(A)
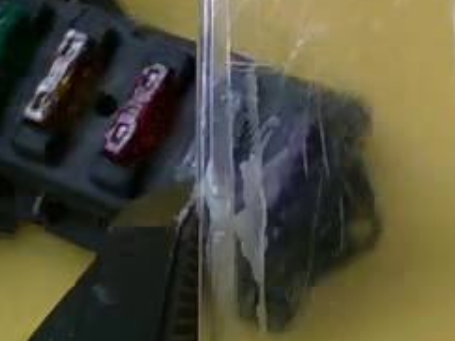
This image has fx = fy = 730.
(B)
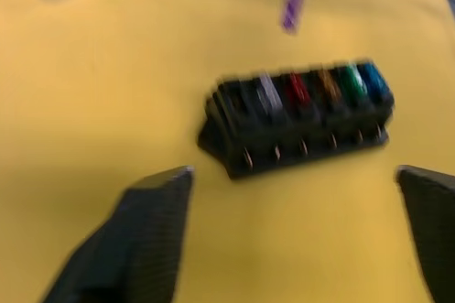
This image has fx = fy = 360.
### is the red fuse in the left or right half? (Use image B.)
right

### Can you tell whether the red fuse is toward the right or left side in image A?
left

